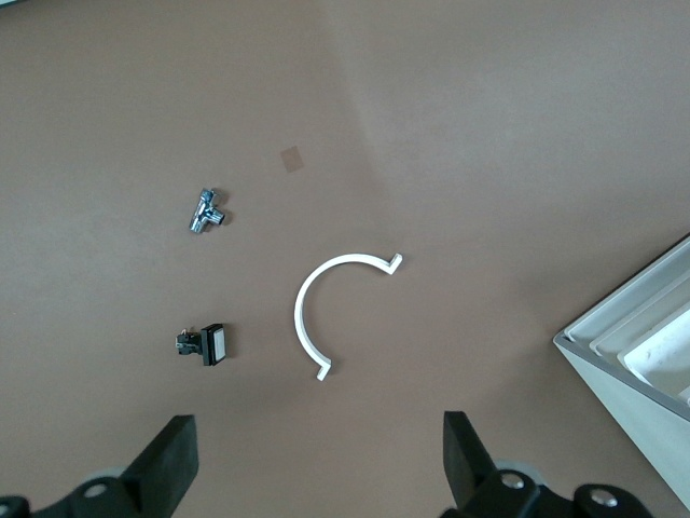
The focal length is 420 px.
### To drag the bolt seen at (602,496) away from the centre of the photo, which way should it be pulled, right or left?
right

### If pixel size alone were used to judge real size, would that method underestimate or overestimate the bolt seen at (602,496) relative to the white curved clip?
overestimate

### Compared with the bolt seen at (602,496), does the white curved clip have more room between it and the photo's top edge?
no

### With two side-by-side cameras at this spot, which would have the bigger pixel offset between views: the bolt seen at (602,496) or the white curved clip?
the bolt

